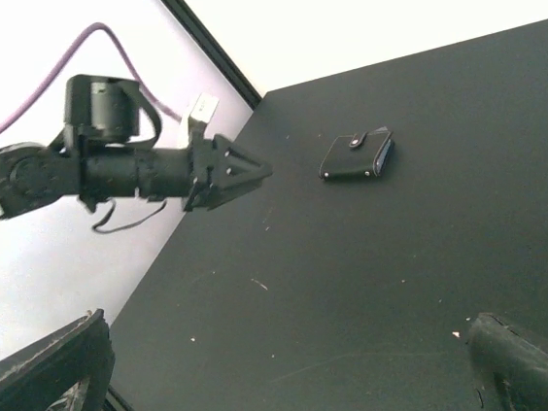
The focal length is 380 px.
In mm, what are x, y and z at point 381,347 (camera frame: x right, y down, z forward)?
(109, 143, 382)

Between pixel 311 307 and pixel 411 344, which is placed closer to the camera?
pixel 411 344

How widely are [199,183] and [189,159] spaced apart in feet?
0.108

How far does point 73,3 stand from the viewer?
0.713m

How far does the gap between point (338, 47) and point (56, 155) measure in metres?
0.600

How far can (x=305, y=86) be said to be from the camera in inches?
33.48

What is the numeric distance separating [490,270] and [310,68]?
2.054 ft

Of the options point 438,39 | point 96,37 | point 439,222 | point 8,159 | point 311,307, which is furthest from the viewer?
point 96,37

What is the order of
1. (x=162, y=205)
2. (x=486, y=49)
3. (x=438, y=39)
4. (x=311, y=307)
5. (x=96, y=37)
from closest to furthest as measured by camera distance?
1. (x=311, y=307)
2. (x=486, y=49)
3. (x=438, y=39)
4. (x=96, y=37)
5. (x=162, y=205)

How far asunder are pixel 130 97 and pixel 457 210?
37.1 centimetres

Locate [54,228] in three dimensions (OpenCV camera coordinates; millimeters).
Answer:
(-413, 44, 717)

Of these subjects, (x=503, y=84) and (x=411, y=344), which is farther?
(x=503, y=84)

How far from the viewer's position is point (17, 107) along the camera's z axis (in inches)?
26.19

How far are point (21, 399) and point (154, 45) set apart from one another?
2.877 feet

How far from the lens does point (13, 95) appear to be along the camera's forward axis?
66.0cm

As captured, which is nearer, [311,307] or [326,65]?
[311,307]

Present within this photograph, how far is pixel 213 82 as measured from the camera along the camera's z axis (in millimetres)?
921

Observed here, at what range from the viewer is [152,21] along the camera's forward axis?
81.5cm

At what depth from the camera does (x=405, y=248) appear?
0.436m

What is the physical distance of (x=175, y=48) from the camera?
2.806 ft

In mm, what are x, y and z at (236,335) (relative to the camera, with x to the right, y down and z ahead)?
(-50, 175, 513)

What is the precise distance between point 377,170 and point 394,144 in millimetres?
62

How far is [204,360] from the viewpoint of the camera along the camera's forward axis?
20.43 inches
